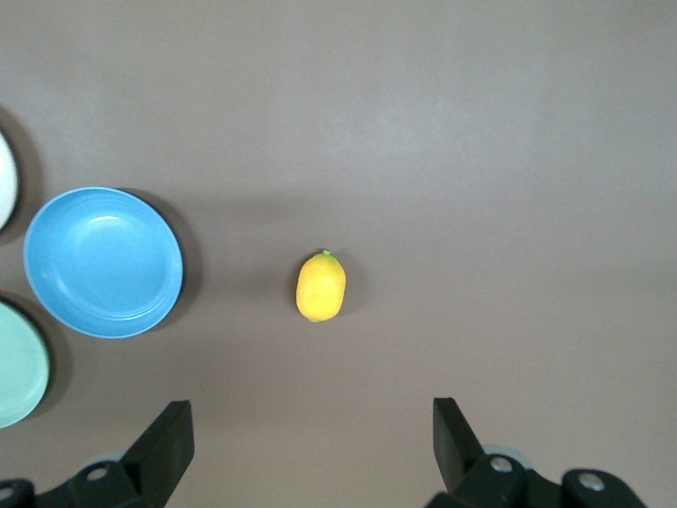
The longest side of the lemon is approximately 9 cm.
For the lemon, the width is 6 cm.
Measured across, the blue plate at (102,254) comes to 20 cm.
